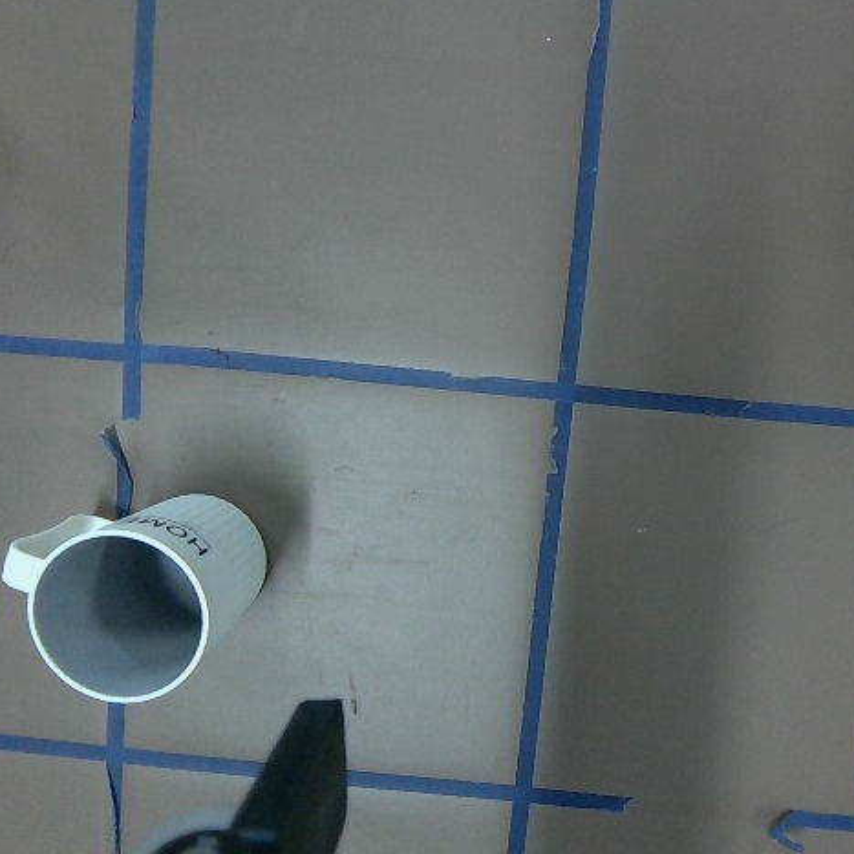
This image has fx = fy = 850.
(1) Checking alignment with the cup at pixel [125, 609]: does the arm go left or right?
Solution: Measured against the claw, the cup at pixel [125, 609] lies left.
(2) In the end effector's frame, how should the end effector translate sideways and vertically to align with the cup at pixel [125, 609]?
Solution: The alignment correction needed for the cup at pixel [125, 609] in gripper coordinates is 23.3 cm to the left and 7.8 cm down.
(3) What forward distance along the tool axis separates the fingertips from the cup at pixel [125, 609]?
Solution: The fingertips would draw level with the cup at pixel [125, 609] after a forward move of 28.6 cm.
